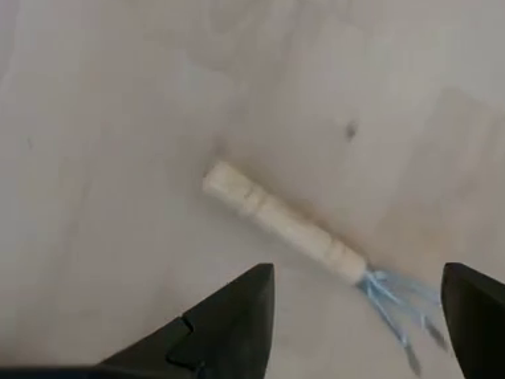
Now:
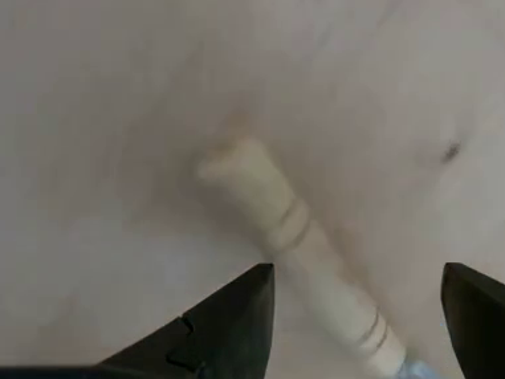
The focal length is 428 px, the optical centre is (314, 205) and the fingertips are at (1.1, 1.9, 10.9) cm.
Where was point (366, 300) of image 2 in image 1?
[321, 232]
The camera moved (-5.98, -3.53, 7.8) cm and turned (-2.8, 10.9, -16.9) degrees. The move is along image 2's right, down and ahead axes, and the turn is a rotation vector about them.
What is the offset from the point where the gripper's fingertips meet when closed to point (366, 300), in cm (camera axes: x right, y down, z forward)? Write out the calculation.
Same point in image 1: (321, 232)
Lens distortion: small
Corrected for the turn = (321, 232) rotated by (2.8, -10.9, 16.9) degrees = (235, 200)
Disparity in x = 235 - 366 = -131 px
Pixels from centre = 235 - 314 = -79 px
Depth = (focal length × move right - pixels from centre × move ahead) / disparity = (428 × (-5.98) - (-79) × 7.8) / (-131) = (-2559.44 - (-616.2)) / (-131) = -1943.24 / (-131) = 14.8 cm
Right of the camera = (x - centre x) × depth / focal length = (366 - 314) × 14.8 / 428 = 1.8 cm
Down from the camera = (y - centre y) × depth / focal length = (300 - 205) × 14.8 / 428 = 3.3 cm
Offset = (right, down, depth) - fingertips = (1.8, 3.3, 14.8) - (1.1, 1.9, 10.9) = (0.7, 1.4, 3.9) cm
Would closing now pinch that exact spot? no
